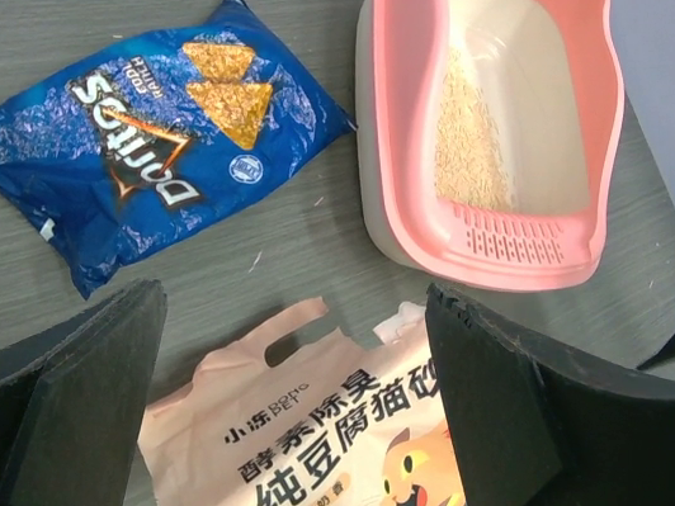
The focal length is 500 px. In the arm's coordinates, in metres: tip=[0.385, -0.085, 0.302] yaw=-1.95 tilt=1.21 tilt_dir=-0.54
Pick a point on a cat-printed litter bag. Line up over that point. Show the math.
Cat-printed litter bag: pixel (326, 441)
Going straight down, the gripper lands at: (157, 350)
Gap right in the image ~ 0.089 m
Gap up in the image ~ -0.061 m
Image right, in the arm's axes = (cos(yaw), sin(yaw)) = (cos(-1.95), sin(-1.95)) = (-0.370, -0.929)
Image up, in the arm's axes = (-sin(yaw), cos(yaw)) = (0.929, -0.370)
Move = gap right * image right + gap up * image up = 0.089 * (-0.370, -0.929) + (-0.061) * (0.929, -0.370) = (-0.090, -0.060) m
Goal = tip + move = (0.385, -0.085) + (-0.090, -0.060) = (0.295, -0.145) m
Distance to move = sqrt((-0.090)**2 + (-0.060)**2) = 0.108 m
Lined up before the move (within 0.02 m)? 0.108 >= 0.02, so no
